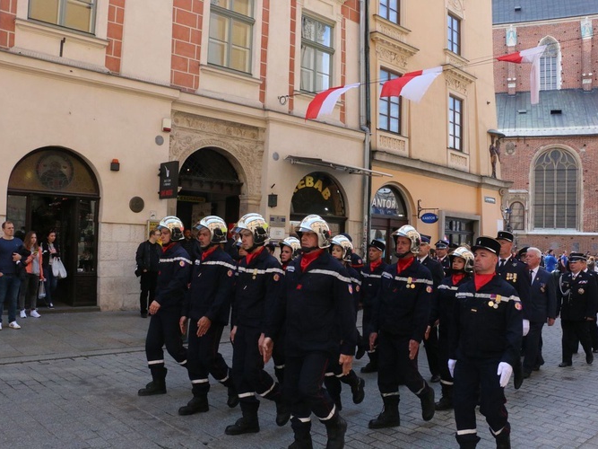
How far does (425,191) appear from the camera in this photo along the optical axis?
2018 cm

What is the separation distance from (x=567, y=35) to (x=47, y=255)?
5391 centimetres

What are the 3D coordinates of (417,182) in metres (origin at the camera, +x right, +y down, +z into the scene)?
(4.12, -1.45, 19.78)

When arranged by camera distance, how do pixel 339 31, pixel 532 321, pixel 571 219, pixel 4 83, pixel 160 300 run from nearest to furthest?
pixel 160 300 < pixel 532 321 < pixel 4 83 < pixel 339 31 < pixel 571 219

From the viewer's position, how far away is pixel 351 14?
57.0 feet

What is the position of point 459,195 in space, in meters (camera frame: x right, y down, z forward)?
(6.24, -1.13, 22.10)

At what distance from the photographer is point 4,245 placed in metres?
9.71

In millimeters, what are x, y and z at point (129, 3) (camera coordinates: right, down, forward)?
(-3740, -4876, 12429)

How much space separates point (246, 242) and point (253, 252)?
123 mm

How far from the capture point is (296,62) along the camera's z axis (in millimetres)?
15665

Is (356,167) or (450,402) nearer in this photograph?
(450,402)

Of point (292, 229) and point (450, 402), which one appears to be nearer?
point (450, 402)

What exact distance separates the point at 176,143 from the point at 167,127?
1.74 ft

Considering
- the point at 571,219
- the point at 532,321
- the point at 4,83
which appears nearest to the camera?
the point at 532,321

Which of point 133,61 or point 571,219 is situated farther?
point 571,219

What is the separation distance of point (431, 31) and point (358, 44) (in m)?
4.48

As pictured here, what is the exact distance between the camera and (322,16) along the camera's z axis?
16.6 meters

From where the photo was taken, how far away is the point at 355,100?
17.4m

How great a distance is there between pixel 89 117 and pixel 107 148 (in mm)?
731

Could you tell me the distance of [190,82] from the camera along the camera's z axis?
44.2ft

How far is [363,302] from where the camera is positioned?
27.1ft

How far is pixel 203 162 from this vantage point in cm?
1421

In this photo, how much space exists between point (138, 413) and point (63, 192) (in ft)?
24.6
